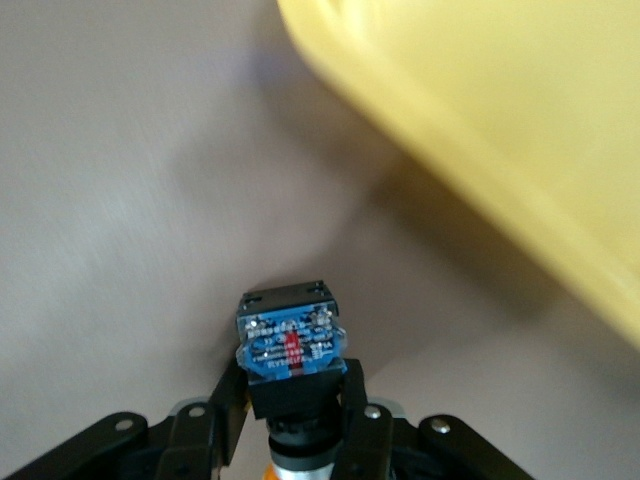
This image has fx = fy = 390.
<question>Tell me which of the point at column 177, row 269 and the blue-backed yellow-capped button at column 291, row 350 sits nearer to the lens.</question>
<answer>blue-backed yellow-capped button at column 291, row 350</answer>
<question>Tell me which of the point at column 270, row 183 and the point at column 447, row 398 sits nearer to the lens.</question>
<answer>point at column 270, row 183</answer>
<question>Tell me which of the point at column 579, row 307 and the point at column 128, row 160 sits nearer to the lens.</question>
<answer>point at column 128, row 160</answer>
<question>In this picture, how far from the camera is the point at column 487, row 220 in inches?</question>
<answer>6.4</answer>
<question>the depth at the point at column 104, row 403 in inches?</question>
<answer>6.2</answer>
